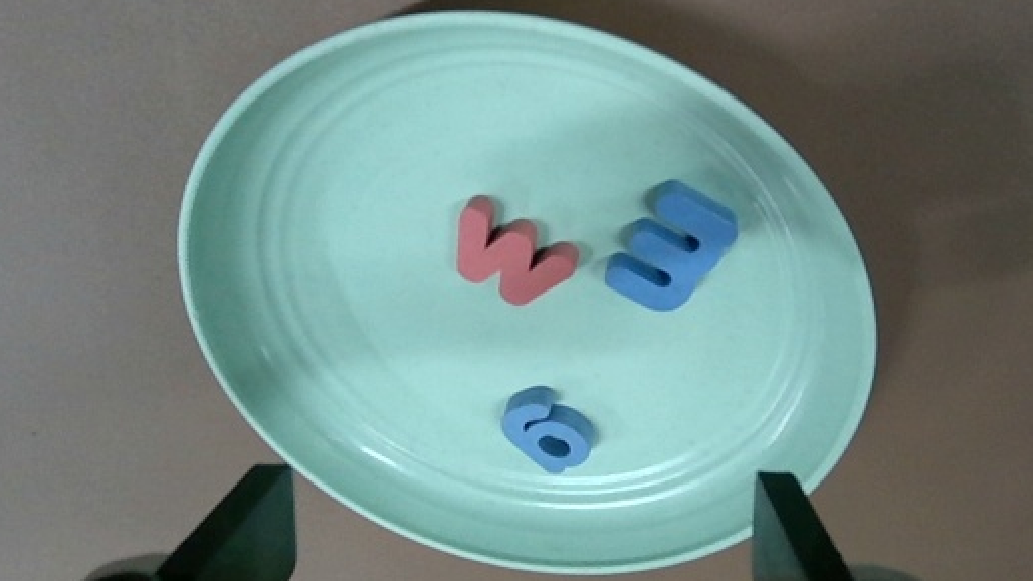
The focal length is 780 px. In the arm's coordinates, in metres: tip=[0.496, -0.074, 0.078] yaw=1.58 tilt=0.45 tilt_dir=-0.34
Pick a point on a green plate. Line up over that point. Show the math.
Green plate: at (370, 362)
Where the gripper would land: (584, 288)
Gap right in the image ≈ -0.074 m
Gap up in the image ≈ -0.038 m
Image right, in the arm's axes = (cos(yaw), sin(yaw)) = (cos(1.58), sin(1.58)) = (-0.009, 1.000)
Image up, in the arm's axes = (-sin(yaw), cos(yaw)) = (-1.000, -0.009)
Move = gap right × image right + gap up × image up = -0.074 × (-0.009, 1.000) + (-0.038) × (-1.000, -0.009) = (0.039, -0.074) m
New position = tip + move = (0.496, -0.074) + (0.039, -0.074) = (0.535, -0.148) m
Distance to move = √(0.039² + (-0.074)²) = 0.084 m
Already lined up (within 0.02 m)? 0.084 ≥ 0.02, so no
